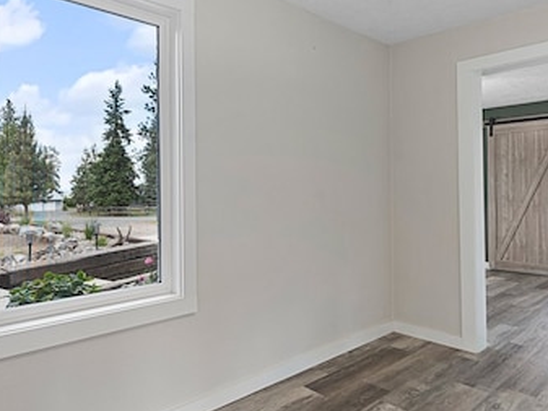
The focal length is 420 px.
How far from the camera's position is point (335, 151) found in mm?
3297

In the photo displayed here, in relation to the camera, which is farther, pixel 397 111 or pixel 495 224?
pixel 495 224

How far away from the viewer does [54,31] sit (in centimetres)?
175

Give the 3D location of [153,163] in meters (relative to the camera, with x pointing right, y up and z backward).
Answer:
(-0.66, 0.23, -2.18)

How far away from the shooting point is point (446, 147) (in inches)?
143

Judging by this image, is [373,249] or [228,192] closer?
[228,192]

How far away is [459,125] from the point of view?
3.56 meters

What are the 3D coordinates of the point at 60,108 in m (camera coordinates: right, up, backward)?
(-1.00, 0.46, -1.80)

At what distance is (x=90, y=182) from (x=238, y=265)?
3.32ft

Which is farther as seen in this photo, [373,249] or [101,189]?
[373,249]

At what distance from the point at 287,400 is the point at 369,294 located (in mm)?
1368

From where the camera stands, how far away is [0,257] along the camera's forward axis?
160 centimetres

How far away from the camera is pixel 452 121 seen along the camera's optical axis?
359 cm

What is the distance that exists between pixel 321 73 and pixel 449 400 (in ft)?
7.30

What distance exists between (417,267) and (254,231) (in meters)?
1.80

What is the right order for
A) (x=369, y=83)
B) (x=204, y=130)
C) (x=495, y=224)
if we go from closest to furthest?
1. (x=204, y=130)
2. (x=369, y=83)
3. (x=495, y=224)

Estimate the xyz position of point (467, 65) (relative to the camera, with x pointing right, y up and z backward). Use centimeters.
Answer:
(140, 107, -352)

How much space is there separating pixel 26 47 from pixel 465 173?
3.16 meters

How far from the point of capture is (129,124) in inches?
82.2

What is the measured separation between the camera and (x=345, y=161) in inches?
134

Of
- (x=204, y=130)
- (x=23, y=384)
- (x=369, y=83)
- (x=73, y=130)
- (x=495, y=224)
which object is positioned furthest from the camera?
(x=495, y=224)

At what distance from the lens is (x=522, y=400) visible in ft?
9.42

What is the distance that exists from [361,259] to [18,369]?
8.75ft
